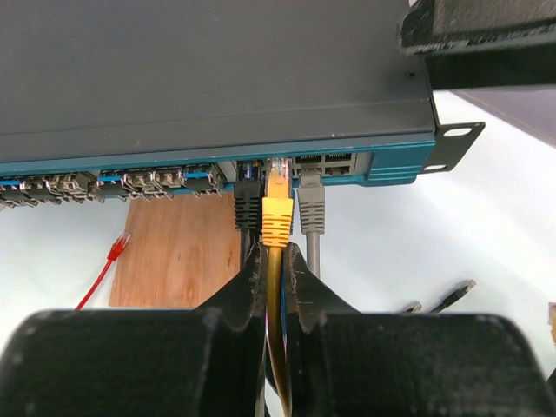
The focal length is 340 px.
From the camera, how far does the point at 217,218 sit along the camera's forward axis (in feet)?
1.533

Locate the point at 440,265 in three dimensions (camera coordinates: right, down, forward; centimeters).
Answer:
(19.3, 6.6, 40.8)

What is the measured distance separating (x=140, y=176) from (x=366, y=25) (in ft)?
0.436

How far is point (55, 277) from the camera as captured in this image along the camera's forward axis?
481mm

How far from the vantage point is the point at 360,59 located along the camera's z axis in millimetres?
159

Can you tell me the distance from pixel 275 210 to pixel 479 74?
135 mm

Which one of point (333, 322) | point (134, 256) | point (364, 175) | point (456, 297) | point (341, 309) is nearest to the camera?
point (333, 322)

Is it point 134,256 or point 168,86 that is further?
point 134,256

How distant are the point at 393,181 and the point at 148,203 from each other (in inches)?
15.94

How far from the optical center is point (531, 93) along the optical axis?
18.38 inches

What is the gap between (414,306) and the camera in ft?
1.280

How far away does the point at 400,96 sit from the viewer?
150mm

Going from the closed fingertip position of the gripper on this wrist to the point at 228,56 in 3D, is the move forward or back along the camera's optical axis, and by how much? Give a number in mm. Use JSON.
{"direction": "forward", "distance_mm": 21}

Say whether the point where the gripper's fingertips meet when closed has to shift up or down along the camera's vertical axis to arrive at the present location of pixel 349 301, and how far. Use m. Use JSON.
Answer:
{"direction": "down", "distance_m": 0.091}

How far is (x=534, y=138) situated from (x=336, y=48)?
1.389ft

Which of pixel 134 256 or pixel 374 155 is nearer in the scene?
pixel 374 155

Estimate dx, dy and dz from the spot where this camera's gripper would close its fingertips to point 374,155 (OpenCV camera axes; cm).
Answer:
(4.5, -4.3, 0.5)

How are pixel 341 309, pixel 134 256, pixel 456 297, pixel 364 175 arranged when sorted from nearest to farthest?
pixel 341 309
pixel 364 175
pixel 456 297
pixel 134 256

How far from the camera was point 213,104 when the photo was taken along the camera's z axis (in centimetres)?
16.1

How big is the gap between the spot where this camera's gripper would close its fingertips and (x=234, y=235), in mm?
312

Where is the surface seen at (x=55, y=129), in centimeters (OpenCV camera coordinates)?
(-11.3, -4.1, 16.8)

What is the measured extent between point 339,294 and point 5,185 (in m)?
0.341

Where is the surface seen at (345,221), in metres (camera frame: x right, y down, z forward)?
(0.084, 0.013, 0.446)

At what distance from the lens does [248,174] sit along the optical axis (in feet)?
0.525

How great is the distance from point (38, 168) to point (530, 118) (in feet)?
1.853

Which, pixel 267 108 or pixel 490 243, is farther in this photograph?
pixel 490 243

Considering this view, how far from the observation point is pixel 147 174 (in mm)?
162
